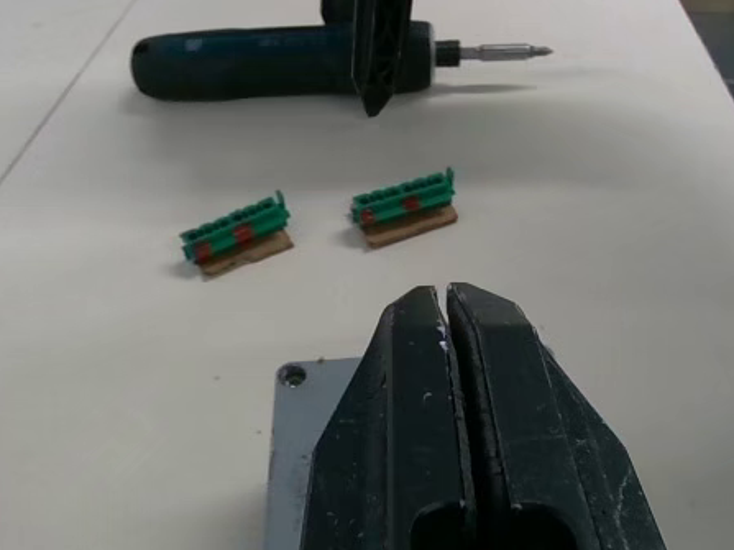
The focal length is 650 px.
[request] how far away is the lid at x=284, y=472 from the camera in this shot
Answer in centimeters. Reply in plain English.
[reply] The distance between the camera and the lid at x=284, y=472 comes out to 14.4 cm.
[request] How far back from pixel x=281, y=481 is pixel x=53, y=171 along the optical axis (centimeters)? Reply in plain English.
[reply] Compared with pixel x=281, y=481, pixel x=53, y=171 is farther from the lens by 16.5 cm.
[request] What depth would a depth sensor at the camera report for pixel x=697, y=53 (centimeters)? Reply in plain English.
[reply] The range from the camera to pixel x=697, y=53 is 33.7 cm.
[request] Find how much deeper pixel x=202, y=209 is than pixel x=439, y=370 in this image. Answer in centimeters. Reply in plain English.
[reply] Seen from the camera, pixel x=202, y=209 lies further off than pixel x=439, y=370 by about 21.3 cm.
